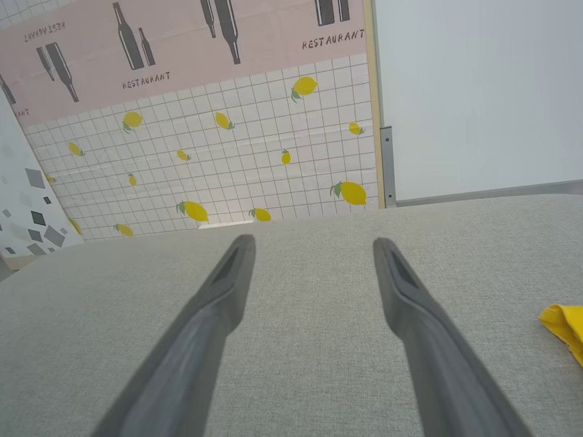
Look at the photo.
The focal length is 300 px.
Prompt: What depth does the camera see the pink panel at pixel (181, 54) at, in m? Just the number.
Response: 0.878

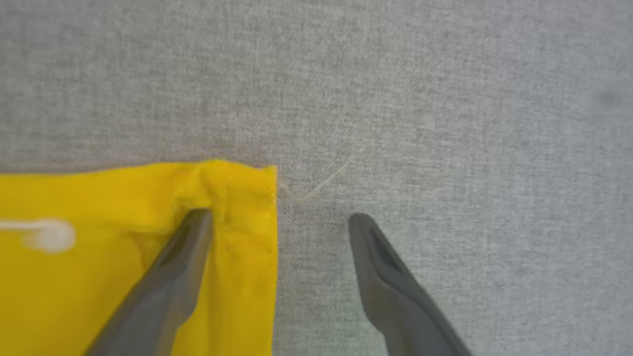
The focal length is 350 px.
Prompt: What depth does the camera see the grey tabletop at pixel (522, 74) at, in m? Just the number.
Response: 0.131

